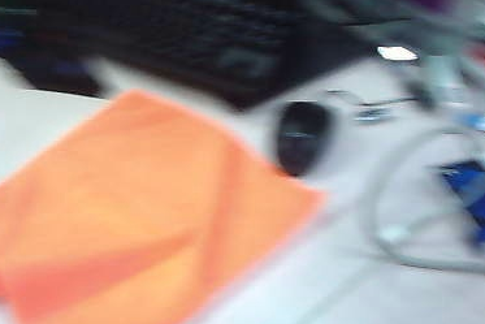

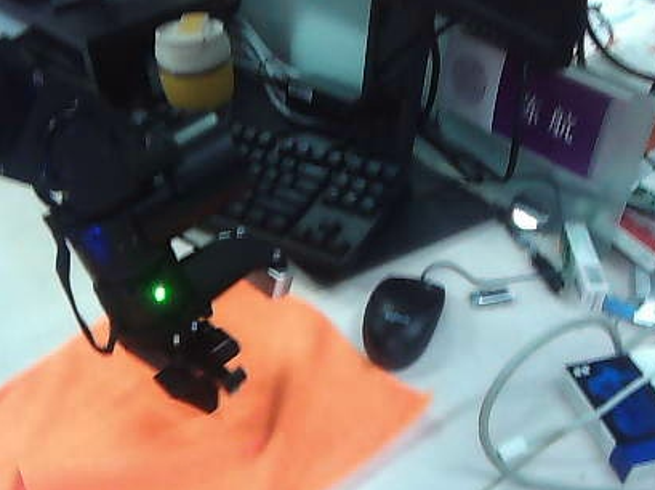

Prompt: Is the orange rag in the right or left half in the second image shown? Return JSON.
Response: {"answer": "left"}

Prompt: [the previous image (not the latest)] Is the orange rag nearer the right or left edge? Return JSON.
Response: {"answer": "left"}

